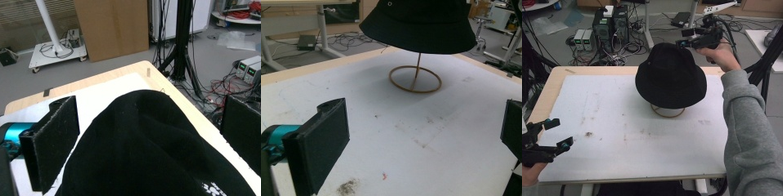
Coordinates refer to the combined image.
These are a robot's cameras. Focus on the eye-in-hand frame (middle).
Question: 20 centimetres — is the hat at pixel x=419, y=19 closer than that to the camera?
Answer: No.

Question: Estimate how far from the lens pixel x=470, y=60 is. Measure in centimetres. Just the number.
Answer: 71.4

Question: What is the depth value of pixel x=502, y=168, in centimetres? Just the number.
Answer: 29.8

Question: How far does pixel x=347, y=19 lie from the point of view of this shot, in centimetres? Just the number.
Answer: 277.7

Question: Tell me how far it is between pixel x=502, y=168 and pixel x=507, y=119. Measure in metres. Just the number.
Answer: 0.282

